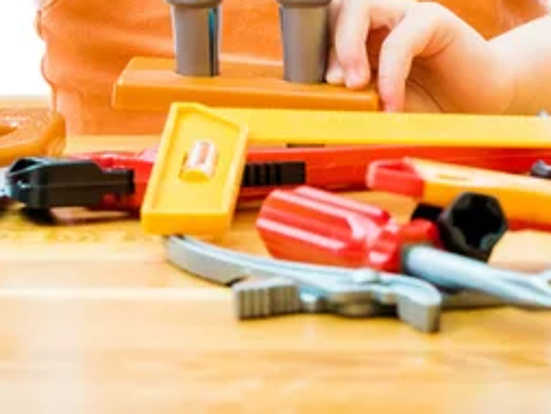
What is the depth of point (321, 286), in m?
1.23
